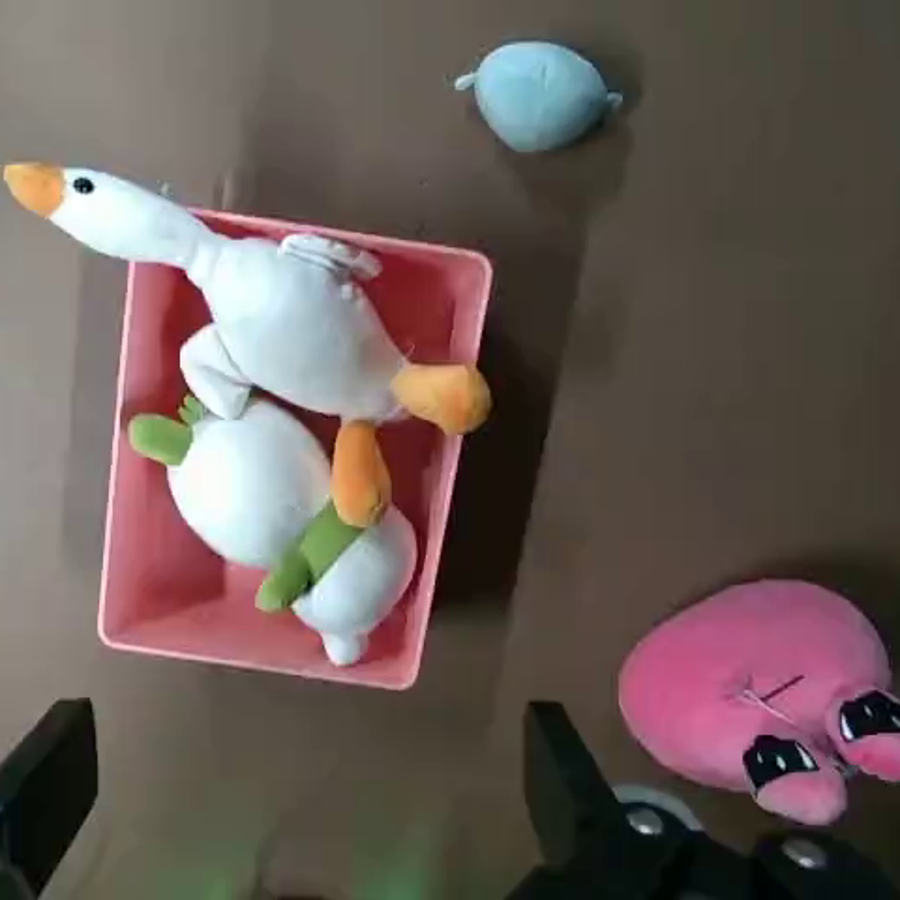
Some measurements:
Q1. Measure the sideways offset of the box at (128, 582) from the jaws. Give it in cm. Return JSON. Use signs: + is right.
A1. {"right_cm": -16.8}

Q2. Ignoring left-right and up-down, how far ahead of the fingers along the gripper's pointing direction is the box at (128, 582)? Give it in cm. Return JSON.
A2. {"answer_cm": 39.7}

